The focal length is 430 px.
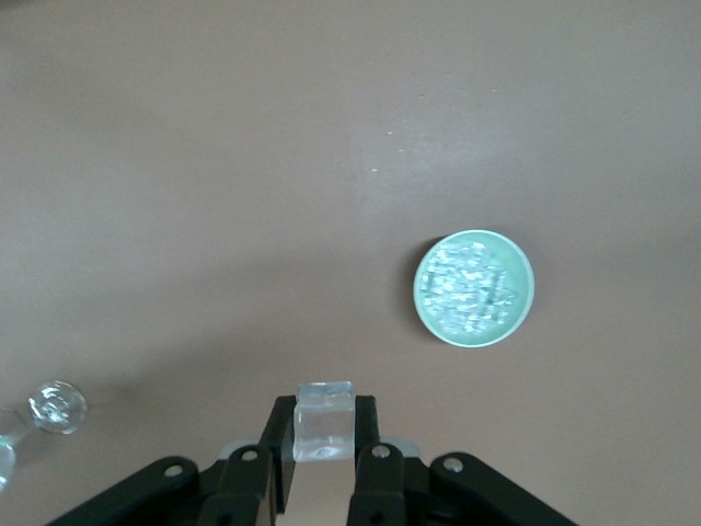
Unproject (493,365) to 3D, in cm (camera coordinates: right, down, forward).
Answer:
(18.0, 12.9, 54.3)

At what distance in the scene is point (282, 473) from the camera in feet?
0.414

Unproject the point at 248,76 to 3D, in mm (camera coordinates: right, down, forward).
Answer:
(-122, -220, 492)

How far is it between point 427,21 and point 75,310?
0.550 m

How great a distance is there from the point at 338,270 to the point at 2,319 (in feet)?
1.382

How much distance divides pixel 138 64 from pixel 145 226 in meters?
0.188

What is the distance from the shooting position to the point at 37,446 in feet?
1.779

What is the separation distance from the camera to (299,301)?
527mm

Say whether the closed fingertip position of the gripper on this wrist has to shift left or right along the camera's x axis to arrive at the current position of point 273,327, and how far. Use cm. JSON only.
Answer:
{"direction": "left", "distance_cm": 8.9}

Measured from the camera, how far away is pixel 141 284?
0.519m

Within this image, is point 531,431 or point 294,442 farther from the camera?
point 531,431

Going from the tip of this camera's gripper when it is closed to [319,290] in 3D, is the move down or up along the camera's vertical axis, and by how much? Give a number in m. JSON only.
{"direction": "up", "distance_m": 0.027}

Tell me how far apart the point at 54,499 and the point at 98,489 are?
0.191 ft

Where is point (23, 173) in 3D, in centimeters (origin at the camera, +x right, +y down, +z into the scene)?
(-39.2, -10.8, 49.9)

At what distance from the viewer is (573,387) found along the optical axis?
21.66 inches

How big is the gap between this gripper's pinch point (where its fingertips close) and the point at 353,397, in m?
0.024

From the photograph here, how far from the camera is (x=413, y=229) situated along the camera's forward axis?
1.705ft

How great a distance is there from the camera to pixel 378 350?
537mm

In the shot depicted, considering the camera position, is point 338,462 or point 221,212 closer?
point 221,212

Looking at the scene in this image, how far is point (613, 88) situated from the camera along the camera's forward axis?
0.504 meters

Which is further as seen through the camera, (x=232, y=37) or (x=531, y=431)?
(x=531, y=431)

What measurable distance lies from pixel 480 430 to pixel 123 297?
486 millimetres

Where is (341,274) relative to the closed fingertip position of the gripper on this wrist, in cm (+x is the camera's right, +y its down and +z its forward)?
(-0.4, -4.8, 36.0)

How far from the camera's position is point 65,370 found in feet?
1.740

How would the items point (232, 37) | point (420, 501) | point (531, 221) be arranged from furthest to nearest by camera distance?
point (531, 221), point (232, 37), point (420, 501)

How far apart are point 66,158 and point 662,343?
77.8cm

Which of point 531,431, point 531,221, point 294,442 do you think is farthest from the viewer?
point 531,431
